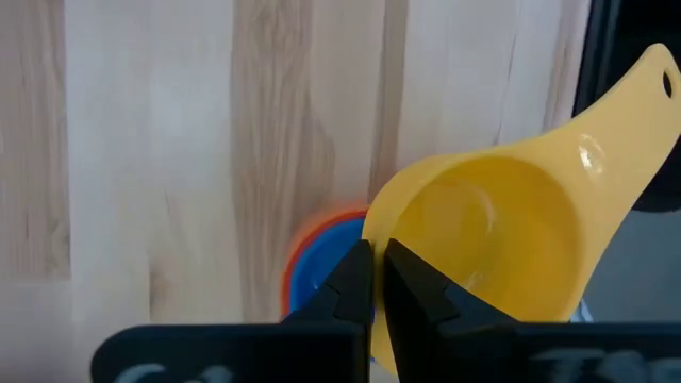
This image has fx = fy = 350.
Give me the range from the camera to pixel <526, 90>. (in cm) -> Around 24.3 centimetres.
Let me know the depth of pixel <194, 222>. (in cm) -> Around 20.8 centimetres.
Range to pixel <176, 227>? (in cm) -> Around 20.6 centimetres.
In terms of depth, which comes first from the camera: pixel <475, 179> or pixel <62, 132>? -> Pixel <475, 179>.
